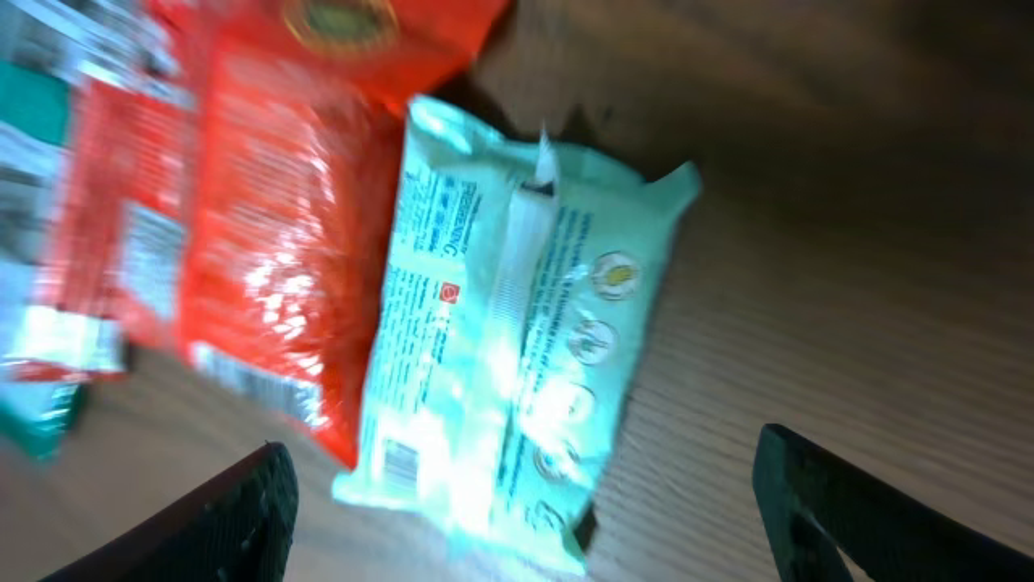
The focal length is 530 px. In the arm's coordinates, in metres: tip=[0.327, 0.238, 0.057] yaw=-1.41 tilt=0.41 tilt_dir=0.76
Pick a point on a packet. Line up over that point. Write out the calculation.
Packet: pixel (493, 403)
Going straight down, the gripper lands at: (555, 403)
Error right in the picture ~ -0.017 m
Error up in the picture ~ 0.000 m
Picture right, in the arm's axes = (cos(yaw), sin(yaw)) = (cos(-1.41), sin(-1.41)) = (0.160, -0.987)
Picture up, in the arm's axes = (-sin(yaw), cos(yaw)) = (0.987, 0.160)
Move = error right * picture right + error up * picture up = -0.017 * (0.160, -0.987) + 0.000 * (0.987, 0.160) = (-0.003, 0.017) m
Target = tip + move = (0.327, 0.238) + (-0.003, 0.017) = (0.324, 0.255) m
Distance to move = sqrt((-0.003)**2 + 0.017**2) = 0.017 m
Lined up before moving (within 0.02 m)? 0.017 < 0.02, so yes
